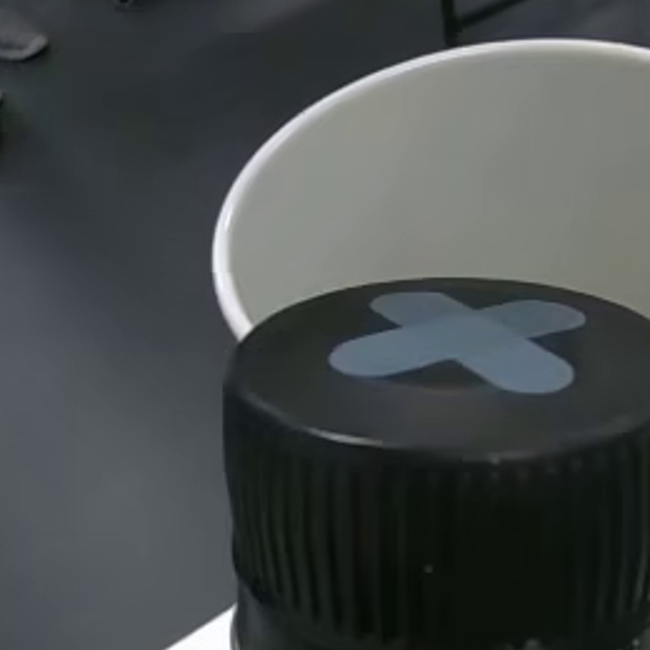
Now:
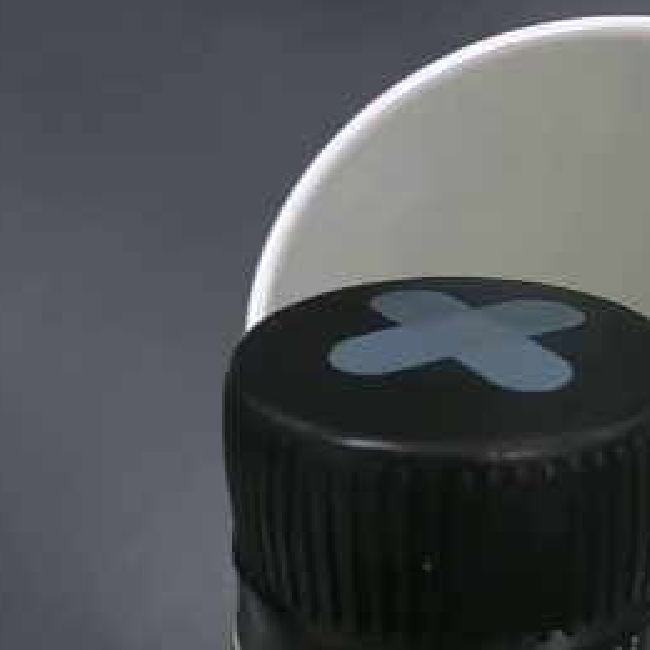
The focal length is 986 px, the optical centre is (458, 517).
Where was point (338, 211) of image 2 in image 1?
[328, 148]
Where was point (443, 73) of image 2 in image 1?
[424, 61]
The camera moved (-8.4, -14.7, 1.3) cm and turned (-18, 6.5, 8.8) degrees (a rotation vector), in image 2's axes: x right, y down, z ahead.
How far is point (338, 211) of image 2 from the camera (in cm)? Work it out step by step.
Same point in image 1: (328, 148)
Lens distortion: small
Corrected for the turn = (328, 148) rotated by (18, -6.5, -8.8) degrees = (78, -243)
Parallax in y = -243 - 211 = -454 px
Pixels from centre = -243 - 517 = -760 px
Depth = (focal length * move down - pixels from centre * move ahead) / parallax = (986 * (-14.7) - (-760) * 1.3) / (-454) = (-14494.2 - (-988)) / (-454) = -13506.2 / (-454) = 29.7 cm
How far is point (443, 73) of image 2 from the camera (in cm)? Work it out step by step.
Same point in image 1: (424, 61)
Lens distortion: small
Corrected for the turn = (424, 61) rotated by (18, -6.5, -8.8) degrees = (173, -384)
Parallax in y = -384 - 73 = -457 px
Pixels from centre = -384 - 517 = -901 px
Depth = (focal length * move down - pixels from centre * move ahead) / parallax = (986 * (-14.7) - (-901) * 1.3) / (-457) = (-14494.2 - (-1171.3)) / (-457) = -13322.9 / (-457) = 29.2 cm
